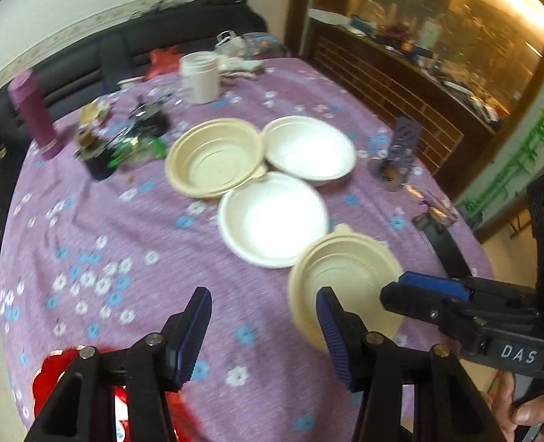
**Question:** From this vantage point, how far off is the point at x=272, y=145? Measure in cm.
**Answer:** 37.7 centimeters.

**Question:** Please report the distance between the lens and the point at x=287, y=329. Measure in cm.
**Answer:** 26.1 centimeters.

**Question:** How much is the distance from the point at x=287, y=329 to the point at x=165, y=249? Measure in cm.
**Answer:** 18.9 centimeters.

